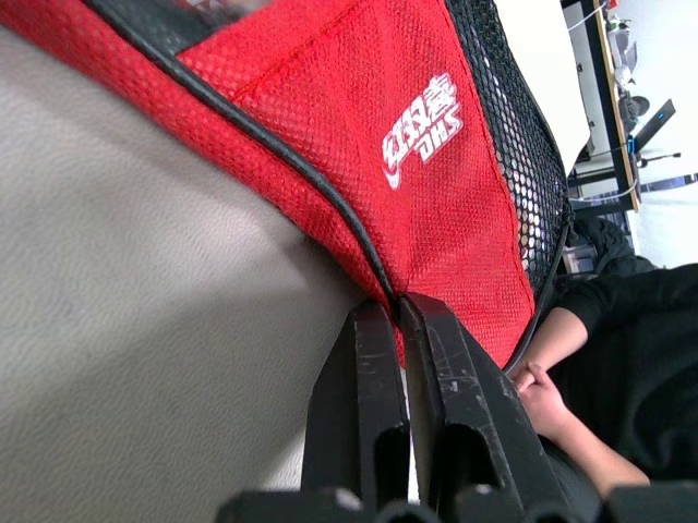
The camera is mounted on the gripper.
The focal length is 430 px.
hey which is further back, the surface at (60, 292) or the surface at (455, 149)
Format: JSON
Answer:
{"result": "surface at (455, 149)"}
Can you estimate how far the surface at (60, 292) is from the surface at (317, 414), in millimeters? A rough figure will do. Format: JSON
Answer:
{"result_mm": 43}
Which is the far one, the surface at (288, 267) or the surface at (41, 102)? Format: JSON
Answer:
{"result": "surface at (288, 267)"}
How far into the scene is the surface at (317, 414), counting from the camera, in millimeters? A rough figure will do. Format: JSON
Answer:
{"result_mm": 63}
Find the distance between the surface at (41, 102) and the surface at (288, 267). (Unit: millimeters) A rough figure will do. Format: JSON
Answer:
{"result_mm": 50}
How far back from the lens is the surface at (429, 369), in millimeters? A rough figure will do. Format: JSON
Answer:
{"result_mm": 69}
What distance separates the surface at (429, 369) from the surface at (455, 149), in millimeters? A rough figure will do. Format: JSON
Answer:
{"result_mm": 86}
